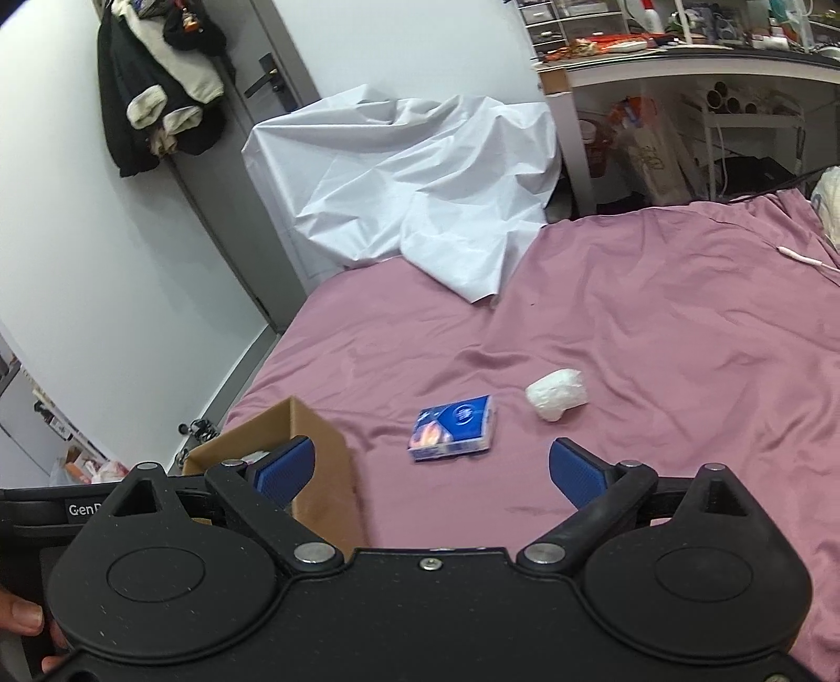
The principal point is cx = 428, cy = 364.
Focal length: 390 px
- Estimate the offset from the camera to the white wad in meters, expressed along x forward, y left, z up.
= (0.288, -0.097, -0.042)
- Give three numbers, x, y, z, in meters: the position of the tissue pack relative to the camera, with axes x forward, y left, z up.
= (0.322, -0.020, -0.070)
